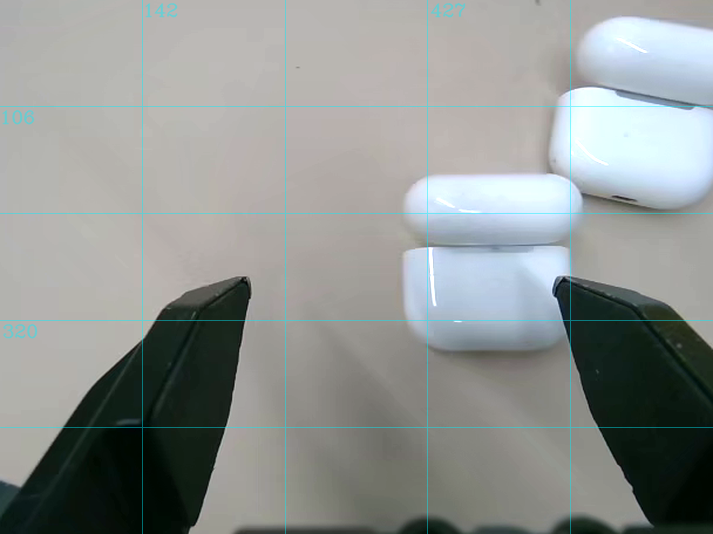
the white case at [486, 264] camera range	13.1 cm.
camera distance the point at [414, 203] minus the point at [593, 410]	4.3 cm.
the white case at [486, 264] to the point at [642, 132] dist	6.5 cm.
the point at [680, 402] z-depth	6.4 cm.
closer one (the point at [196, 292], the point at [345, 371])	The point at [196, 292].
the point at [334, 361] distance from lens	13.9 cm.
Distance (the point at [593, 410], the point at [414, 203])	6.9 cm.
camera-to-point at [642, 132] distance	13.9 cm.
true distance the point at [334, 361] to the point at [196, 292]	6.2 cm.
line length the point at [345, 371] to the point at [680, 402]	9.0 cm.
